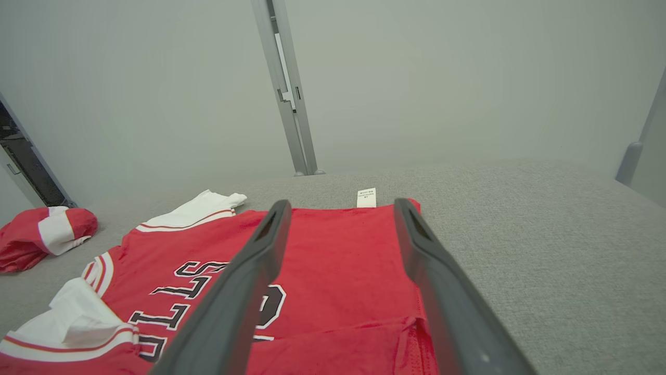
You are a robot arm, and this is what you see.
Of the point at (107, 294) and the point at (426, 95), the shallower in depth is the point at (107, 294).
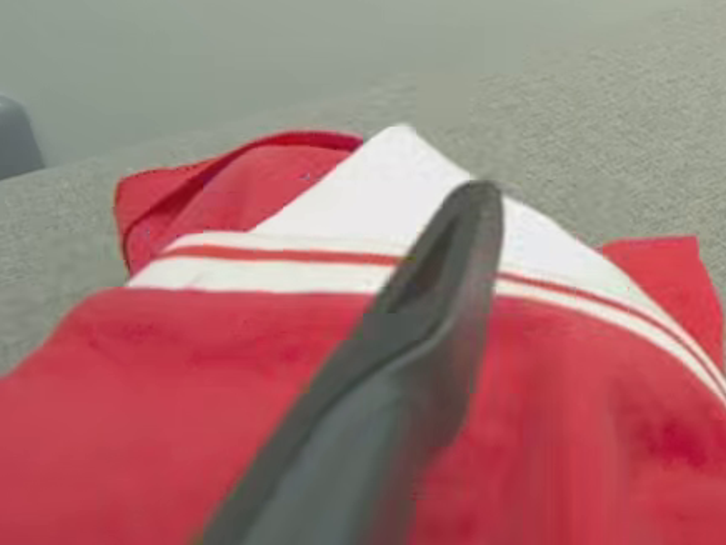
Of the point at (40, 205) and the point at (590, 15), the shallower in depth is the point at (40, 205).
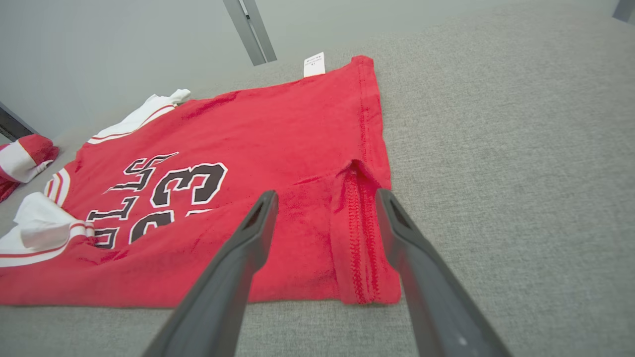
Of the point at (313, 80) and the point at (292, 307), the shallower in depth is the point at (292, 307).
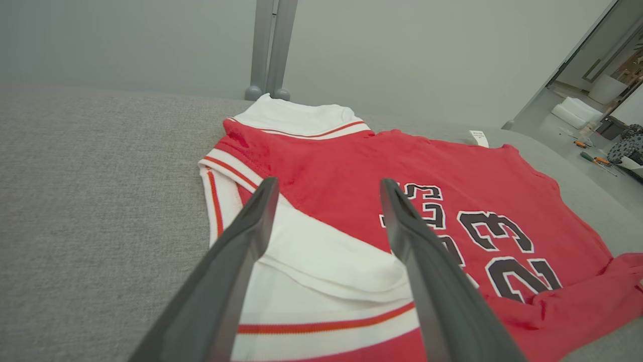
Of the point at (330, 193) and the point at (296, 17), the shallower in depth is the point at (330, 193).
